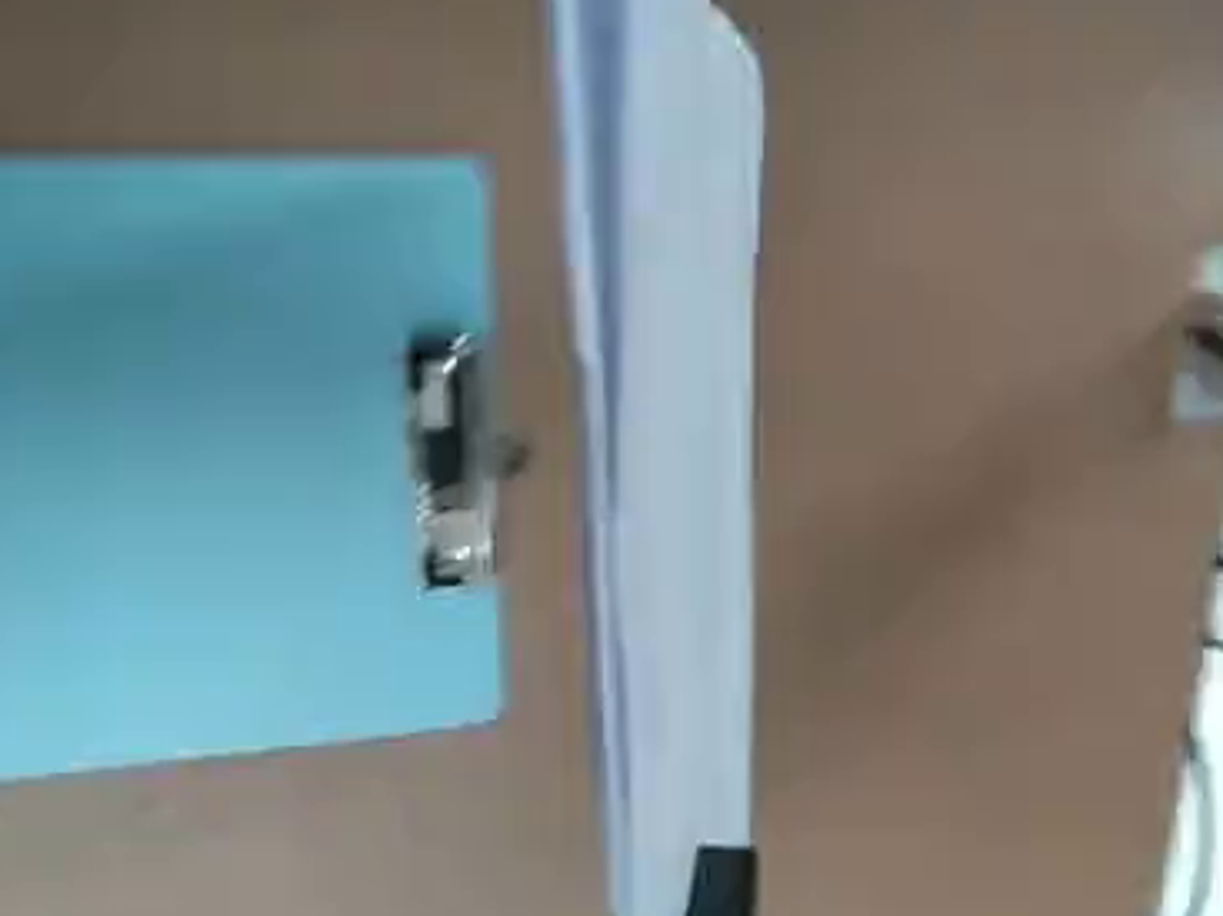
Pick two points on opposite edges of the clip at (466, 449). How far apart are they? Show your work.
True span ~ 9.4 cm
Edge pixels: (454, 332), (480, 580)
Span in pixels = sqrt((480 - 454)**2 + (580 - 332)**2) = 249 px
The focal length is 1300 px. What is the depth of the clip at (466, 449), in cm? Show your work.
Distance = focal length * true span / span in pixels = 1300 * 9.4 / 249 = 49.1 cm
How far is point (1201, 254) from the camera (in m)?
0.523
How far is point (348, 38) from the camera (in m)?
0.402
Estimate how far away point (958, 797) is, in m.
0.598
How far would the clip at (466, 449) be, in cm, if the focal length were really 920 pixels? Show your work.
Distance = focal length * true span / span in pixels = 920 * 9.4 / 249 = 34.7 cm
